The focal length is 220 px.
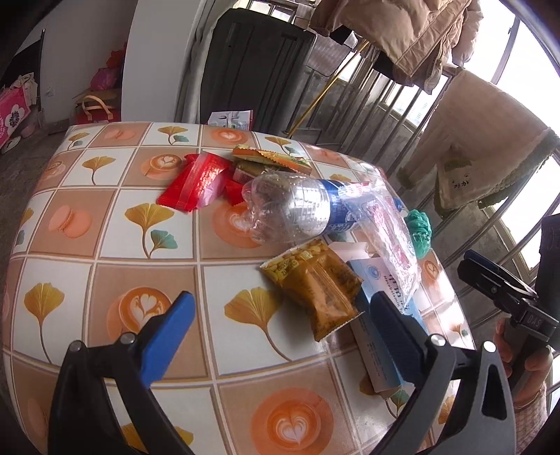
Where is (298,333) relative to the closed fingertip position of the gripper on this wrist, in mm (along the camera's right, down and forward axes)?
(15, 44, 30)

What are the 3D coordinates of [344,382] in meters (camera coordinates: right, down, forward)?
(0.053, 0.121, 0.141)

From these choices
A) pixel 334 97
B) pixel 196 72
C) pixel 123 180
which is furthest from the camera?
pixel 334 97

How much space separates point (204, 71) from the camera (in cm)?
68.0

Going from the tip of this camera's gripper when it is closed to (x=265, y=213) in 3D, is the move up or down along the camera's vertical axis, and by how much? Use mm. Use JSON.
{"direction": "up", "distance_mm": 52}

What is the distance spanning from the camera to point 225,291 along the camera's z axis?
0.163 meters

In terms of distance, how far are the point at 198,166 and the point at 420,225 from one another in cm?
30.3

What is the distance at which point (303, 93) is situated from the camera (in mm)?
1303

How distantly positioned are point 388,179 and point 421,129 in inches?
13.42

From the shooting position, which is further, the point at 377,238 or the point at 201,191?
the point at 201,191

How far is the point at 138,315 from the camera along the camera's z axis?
122 millimetres

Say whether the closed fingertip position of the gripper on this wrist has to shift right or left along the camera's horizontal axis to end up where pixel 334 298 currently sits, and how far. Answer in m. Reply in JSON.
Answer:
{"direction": "right", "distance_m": 0.044}

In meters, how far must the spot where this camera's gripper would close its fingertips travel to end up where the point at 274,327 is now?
0.046

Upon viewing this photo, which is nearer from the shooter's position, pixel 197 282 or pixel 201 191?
pixel 197 282

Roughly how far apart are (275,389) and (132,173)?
0.869 feet

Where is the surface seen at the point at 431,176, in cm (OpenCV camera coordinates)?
(71.0, -27.3, 79.6)

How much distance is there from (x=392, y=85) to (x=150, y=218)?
1.446 metres

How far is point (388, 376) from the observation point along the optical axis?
0.428 feet

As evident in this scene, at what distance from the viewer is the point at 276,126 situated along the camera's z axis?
0.971 meters

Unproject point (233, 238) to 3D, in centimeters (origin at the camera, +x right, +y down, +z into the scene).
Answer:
(-4.4, 0.3, 19.9)

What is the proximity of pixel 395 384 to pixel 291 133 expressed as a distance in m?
1.321

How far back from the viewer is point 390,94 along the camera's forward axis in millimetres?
982

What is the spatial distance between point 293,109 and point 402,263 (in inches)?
60.98

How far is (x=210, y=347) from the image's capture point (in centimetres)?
13.1

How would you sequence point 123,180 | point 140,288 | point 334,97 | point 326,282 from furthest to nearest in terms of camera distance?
point 334,97 > point 123,180 > point 326,282 > point 140,288

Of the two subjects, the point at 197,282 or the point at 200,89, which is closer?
the point at 197,282

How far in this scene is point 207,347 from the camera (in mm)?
130
